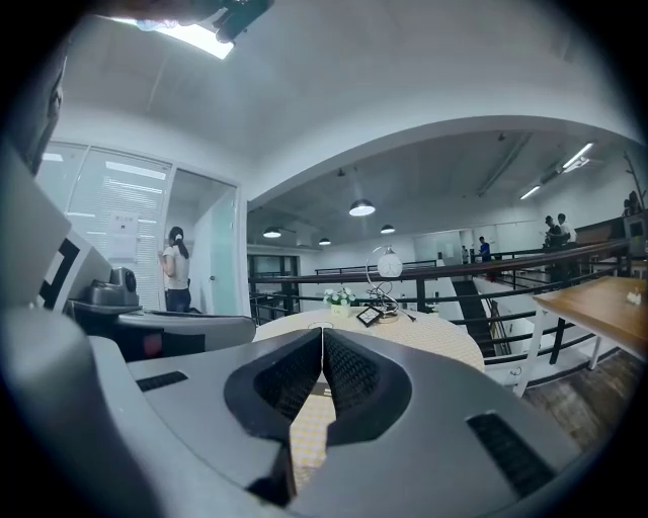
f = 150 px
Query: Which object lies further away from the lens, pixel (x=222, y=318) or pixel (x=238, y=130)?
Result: Pixel (x=238, y=130) is further away.
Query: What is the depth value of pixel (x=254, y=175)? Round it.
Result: That's 2.0 m.
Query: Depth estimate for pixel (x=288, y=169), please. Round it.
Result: Pixel (x=288, y=169) sits about 1.6 m away.
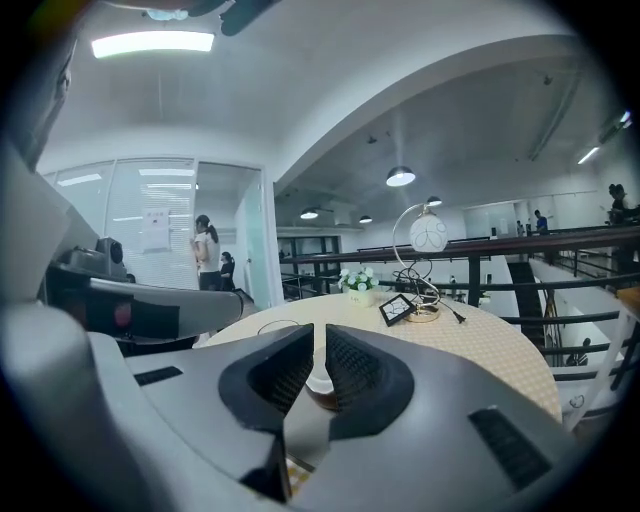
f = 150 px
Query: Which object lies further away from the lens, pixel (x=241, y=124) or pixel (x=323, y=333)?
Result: Pixel (x=241, y=124) is further away.
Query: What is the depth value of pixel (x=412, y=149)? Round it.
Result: That's 2.5 m.
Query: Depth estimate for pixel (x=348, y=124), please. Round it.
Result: Pixel (x=348, y=124) sits about 1.1 m away.
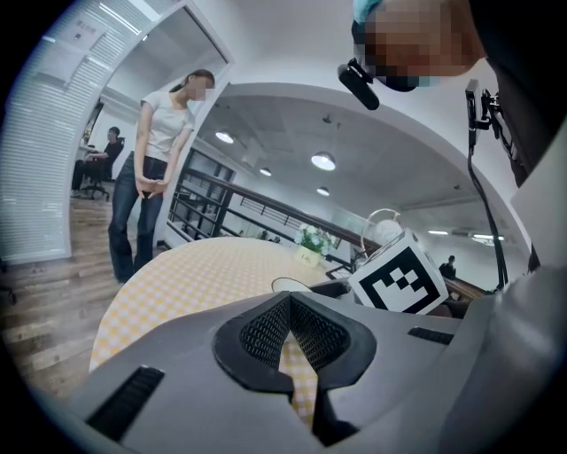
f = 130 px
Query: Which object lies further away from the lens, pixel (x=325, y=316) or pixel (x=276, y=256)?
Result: Pixel (x=276, y=256) is further away.
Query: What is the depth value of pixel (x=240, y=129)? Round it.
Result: That's 3.5 m.
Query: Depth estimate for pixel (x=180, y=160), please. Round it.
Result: Pixel (x=180, y=160) sits about 1.1 m away.
